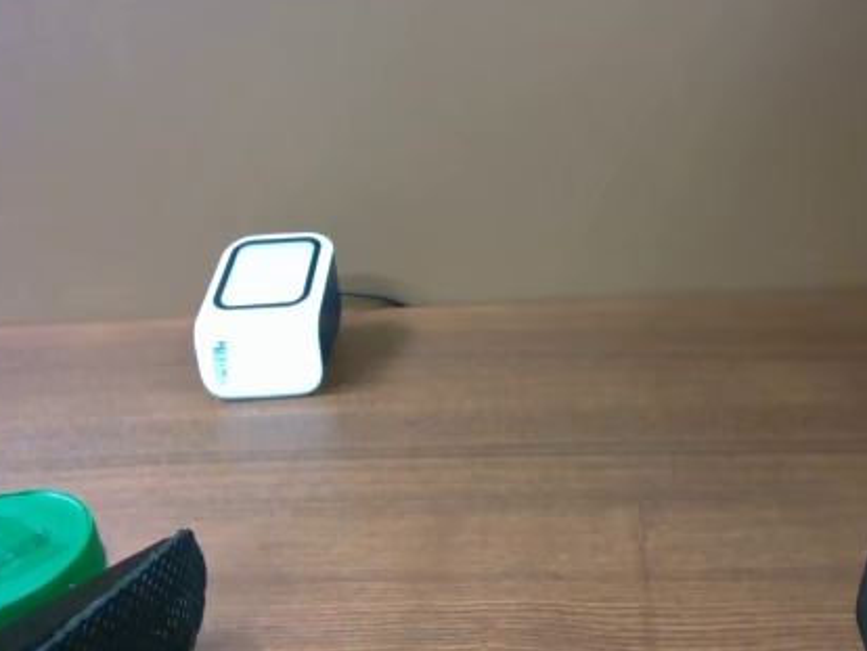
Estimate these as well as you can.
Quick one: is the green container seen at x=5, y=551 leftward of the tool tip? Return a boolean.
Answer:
True
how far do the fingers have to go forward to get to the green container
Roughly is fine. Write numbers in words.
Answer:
Five inches
